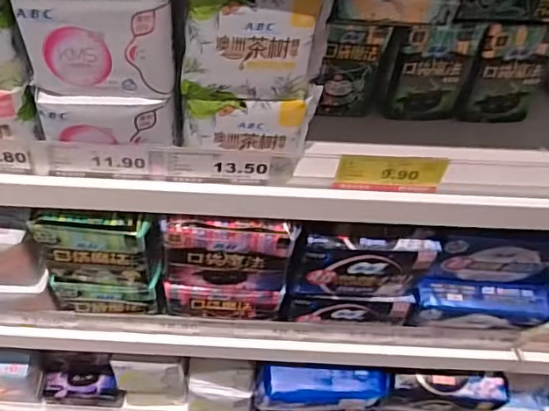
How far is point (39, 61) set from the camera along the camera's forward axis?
35.3 cm

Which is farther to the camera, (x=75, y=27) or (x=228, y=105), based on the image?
(x=228, y=105)

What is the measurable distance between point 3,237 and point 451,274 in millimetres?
484

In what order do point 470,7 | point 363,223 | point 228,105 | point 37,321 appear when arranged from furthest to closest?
point 37,321 → point 363,223 → point 470,7 → point 228,105

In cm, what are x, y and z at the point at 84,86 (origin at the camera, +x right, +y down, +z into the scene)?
(-14.3, -9.0, 36.8)

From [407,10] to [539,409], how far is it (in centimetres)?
68.5

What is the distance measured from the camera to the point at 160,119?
0.40 meters

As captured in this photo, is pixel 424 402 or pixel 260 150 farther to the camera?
pixel 424 402

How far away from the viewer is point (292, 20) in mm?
354

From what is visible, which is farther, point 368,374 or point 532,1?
point 368,374

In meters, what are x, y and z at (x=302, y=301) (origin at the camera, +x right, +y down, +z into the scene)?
(0.028, 0.106, 0.587)

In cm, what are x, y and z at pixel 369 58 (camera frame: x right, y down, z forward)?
(8.8, -14.1, 50.1)

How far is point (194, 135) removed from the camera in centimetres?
42.2

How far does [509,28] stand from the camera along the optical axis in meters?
0.50

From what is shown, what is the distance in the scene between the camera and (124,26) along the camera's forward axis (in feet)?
1.10

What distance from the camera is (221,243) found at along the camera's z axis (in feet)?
1.60

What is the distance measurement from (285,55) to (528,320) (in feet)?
1.38

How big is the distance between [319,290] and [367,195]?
113 millimetres

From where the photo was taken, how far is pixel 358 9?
45.0 cm

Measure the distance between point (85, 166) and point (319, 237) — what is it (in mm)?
230

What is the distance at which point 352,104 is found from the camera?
0.54 meters

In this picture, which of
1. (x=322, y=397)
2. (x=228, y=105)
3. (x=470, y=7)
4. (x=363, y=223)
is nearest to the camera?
(x=228, y=105)

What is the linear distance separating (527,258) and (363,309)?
17.3cm
